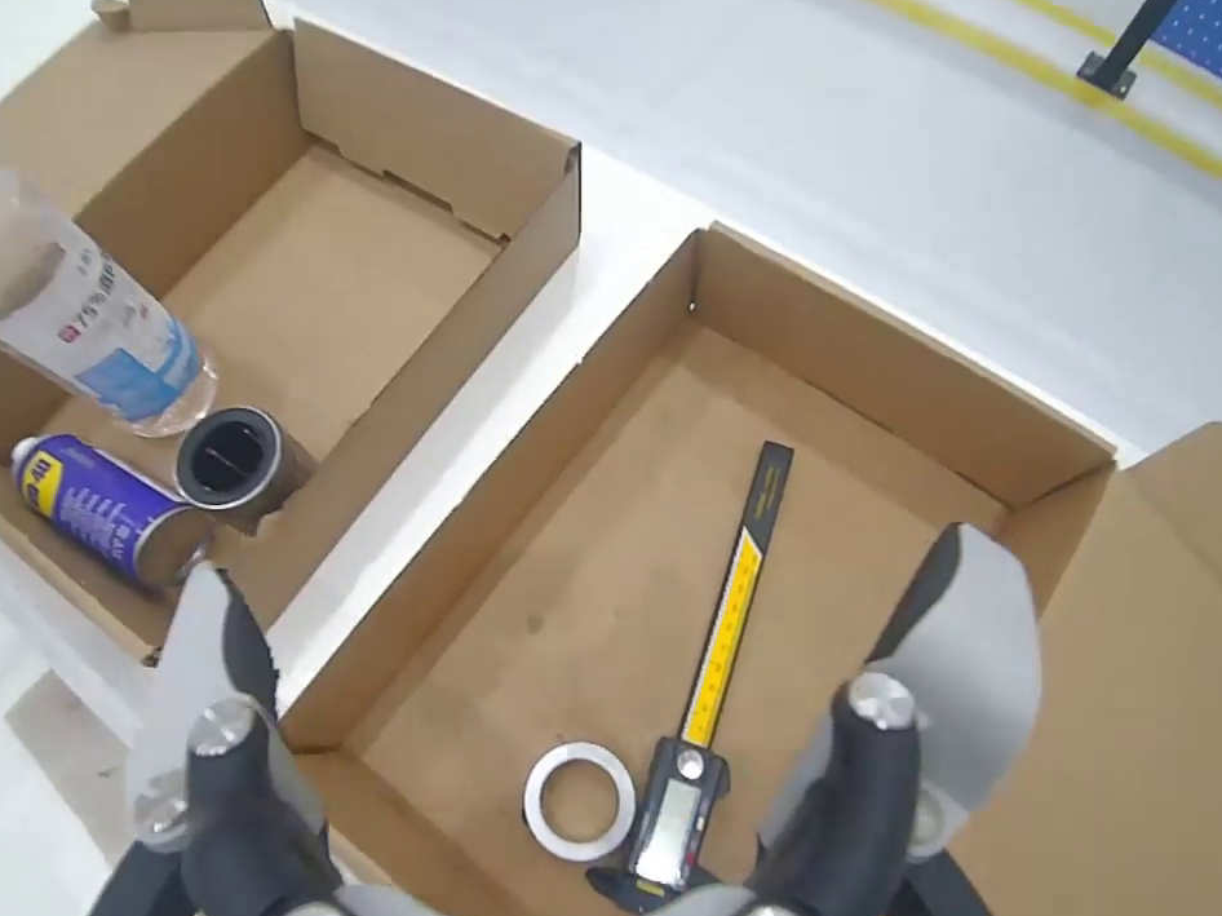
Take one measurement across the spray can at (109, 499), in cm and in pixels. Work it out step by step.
True size ≈ 4.3 cm
Endpoints: (81, 544), (130, 468)
Size in the image = √((130 - 81)² + (544 - 468)²) = 90 px
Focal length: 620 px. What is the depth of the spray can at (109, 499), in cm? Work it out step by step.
Distance from the camera = focal length × true size / size in the image = 620 × 4.3 / 90 = 29.6 cm
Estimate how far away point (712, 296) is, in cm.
32.9
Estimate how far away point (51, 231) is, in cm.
23.9
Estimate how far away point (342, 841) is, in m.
0.23
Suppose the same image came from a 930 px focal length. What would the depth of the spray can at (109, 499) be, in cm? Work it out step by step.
Distance from the camera = focal length × true size / size in the image = 930 × 4.3 / 90 = 44.4 cm
